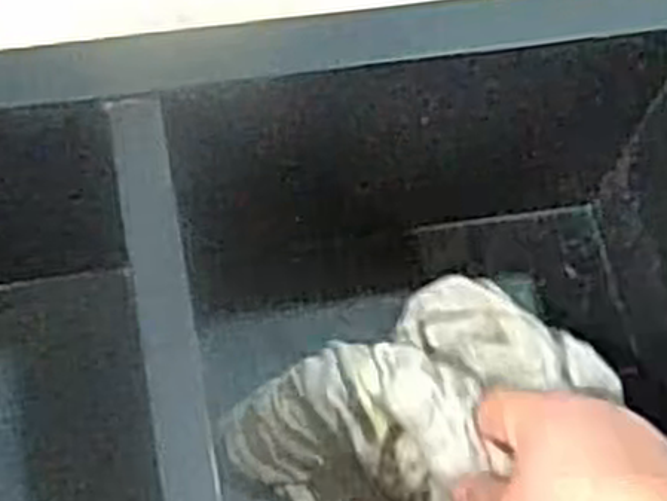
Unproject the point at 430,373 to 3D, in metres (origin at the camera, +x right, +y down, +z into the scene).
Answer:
(0.043, 0.055, 0.511)

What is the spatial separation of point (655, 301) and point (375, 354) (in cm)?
15.7

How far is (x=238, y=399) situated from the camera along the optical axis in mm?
560

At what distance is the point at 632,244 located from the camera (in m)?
0.606

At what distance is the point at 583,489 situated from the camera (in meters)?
0.428

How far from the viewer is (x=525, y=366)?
0.549m

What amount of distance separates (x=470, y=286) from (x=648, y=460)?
0.526ft

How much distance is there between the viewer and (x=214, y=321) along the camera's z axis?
572 millimetres

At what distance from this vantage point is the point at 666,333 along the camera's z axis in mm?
586

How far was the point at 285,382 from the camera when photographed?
1.771ft

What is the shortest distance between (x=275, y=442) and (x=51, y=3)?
335mm

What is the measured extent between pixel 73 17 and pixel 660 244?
0.379m

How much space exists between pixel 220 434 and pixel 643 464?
209mm

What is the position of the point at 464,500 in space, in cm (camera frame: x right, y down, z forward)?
(5.9, 11.2, 51.9)

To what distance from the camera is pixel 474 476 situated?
0.515 metres

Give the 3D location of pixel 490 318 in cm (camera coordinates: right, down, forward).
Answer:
(7.7, 3.4, 57.0)

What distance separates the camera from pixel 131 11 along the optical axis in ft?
2.396
